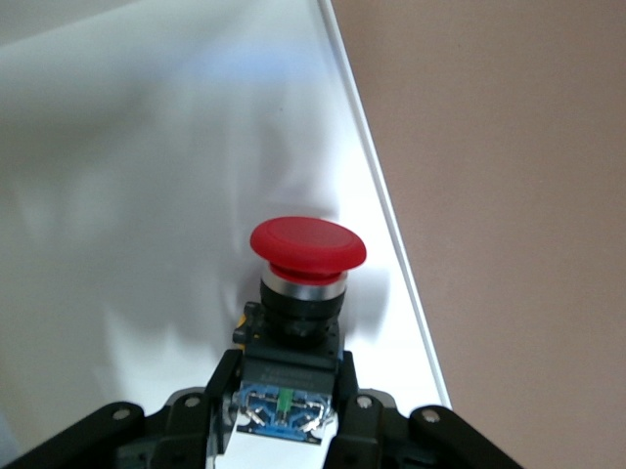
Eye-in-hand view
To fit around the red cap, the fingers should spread 3.8 cm.
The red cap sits 12.4 cm from the camera.
